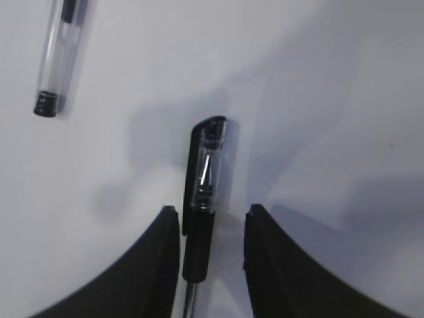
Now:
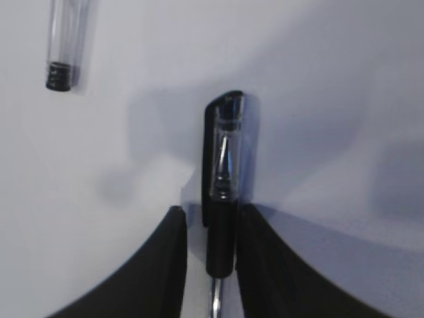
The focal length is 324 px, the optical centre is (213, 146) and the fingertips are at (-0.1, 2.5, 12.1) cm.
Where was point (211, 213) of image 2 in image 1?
[191, 222]
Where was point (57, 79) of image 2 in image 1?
[45, 106]
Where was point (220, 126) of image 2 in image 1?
[205, 145]
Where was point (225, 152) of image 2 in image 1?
[207, 167]
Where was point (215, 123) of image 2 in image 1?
[200, 142]
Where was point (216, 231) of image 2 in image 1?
[194, 239]
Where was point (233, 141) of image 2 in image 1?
[215, 158]
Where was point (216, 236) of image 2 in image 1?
[195, 243]
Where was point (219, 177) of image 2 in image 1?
[200, 190]
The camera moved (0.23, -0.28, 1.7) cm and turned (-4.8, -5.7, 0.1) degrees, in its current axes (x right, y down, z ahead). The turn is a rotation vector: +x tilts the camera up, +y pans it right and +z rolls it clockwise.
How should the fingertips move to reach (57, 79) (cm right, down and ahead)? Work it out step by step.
In image 1: (45, 106)
Lens distortion: small
Without the rotation = (45, 106) rotated by (4.8, 5.7, -0.1) degrees = (82, 81)
Disparity in x = 82 - 57 = 25 px
Pixels from centre = 82 - 213 = -131 px
Depth = (focal length * move right - pixels from centre * move ahead) / disparity = (324 * 0.23 - (-131) * 1.7) / 25 = (74.52 - (-222.7)) / 25 = 297.22 / 25 = 11.9 cm
Right of the camera = (x - centre x) * depth / focal length = (57 - 213) * 11.9 / 324 = -5.7 cm
Down from the camera = (y - centre y) * depth / focal length = (79 - 146) * 11.9 / 324 = -2.5 cm
From the fingertips = (right, down, depth) - fingertips = (-5.7, -2.5, 11.9) - (-0.1, 2.5, 12.1) = (-5.6, -5.0, -0.2) cm
Between the fingers? no
